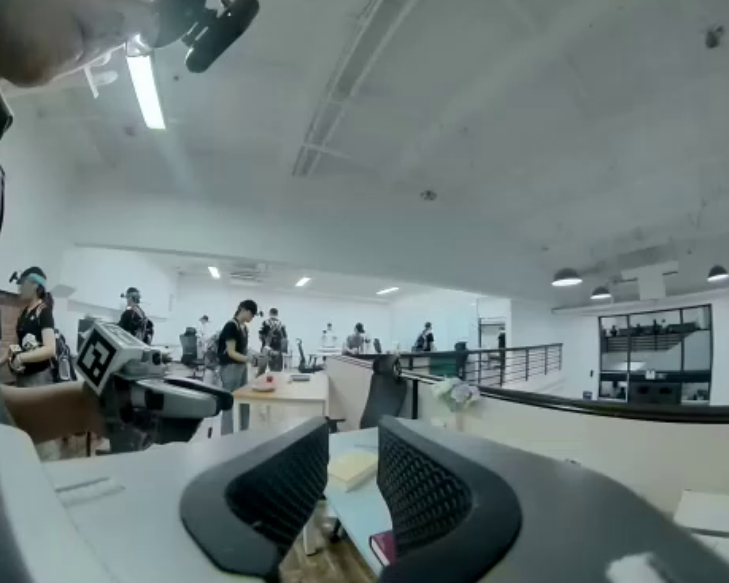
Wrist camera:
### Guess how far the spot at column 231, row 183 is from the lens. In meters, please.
2.622 m.

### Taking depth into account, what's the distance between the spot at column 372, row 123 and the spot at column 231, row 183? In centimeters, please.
184.0 cm.

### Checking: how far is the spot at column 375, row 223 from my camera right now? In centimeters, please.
339.8 cm.

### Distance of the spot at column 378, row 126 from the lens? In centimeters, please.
236.3 cm.

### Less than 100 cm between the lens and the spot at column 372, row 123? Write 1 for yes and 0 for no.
0

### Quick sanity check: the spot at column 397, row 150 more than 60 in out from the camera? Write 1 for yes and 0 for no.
1

